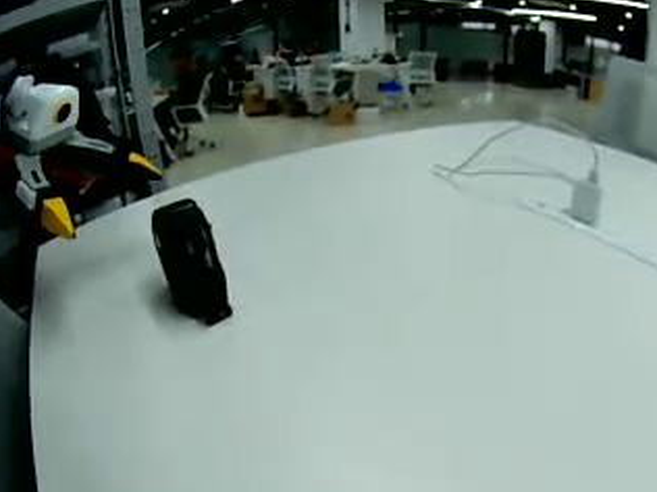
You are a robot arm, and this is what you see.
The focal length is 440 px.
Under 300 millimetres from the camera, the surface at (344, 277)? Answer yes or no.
no
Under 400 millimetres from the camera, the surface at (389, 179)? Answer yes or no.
no
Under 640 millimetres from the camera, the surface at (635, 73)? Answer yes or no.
no
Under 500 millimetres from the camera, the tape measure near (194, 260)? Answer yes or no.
yes
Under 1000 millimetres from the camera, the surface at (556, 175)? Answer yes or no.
yes
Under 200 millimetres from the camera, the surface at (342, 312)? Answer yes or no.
no
